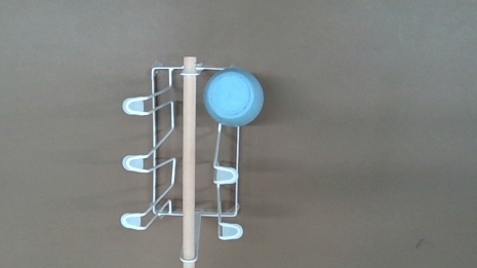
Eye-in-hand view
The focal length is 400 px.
Could you tell me whether the light-blue plastic cup would fit into a gap 10 centimeters wide?
A. Yes
B. No
A
Depth reading at the light-blue plastic cup?
A. 44.3 centimeters
B. 85.5 centimeters
A
